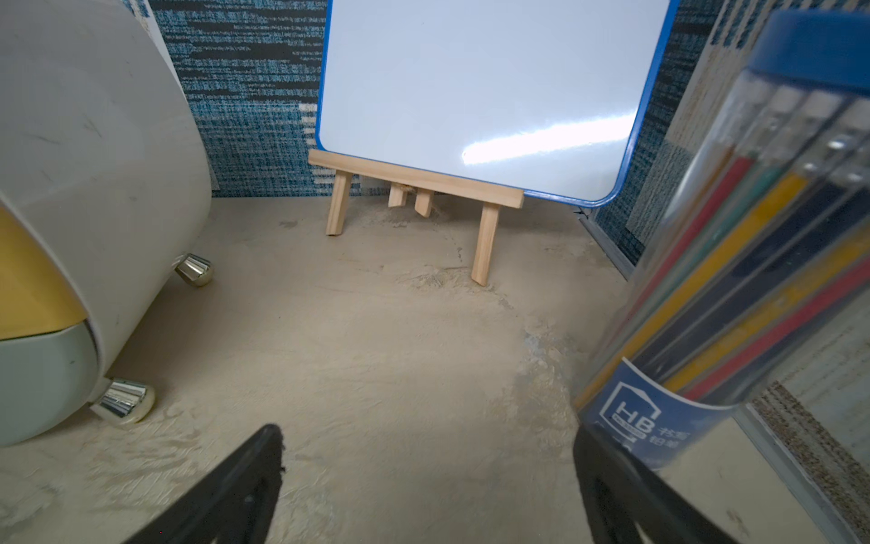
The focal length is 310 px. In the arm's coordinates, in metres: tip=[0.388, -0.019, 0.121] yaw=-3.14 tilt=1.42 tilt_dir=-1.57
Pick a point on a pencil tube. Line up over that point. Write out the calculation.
Pencil tube: at (750, 231)
Spot straight below the gripper: below the image
Gap right in the image ≈ 0.110 m
Gap up in the image ≈ 0.047 m
Image right, in the arm's axes = (cos(yaw), sin(yaw)) = (cos(-3.14), sin(-3.14)) = (-1.000, -0.002)
Image up, in the arm's axes = (-sin(yaw), cos(yaw)) = (0.002, -1.000)
Move = gap right × image right + gap up × image up = 0.110 × (-1.000, -0.002) + 0.047 × (0.002, -1.000) = (-0.110, -0.047) m
Target = tip + move = (0.388, -0.019) + (-0.110, -0.047) = (0.278, -0.066) m
Distance to move = √((-0.110)² + (-0.047)²) = 0.120 m
Lined up already (within 0.02 m)? 0.120 ≥ 0.02, so no
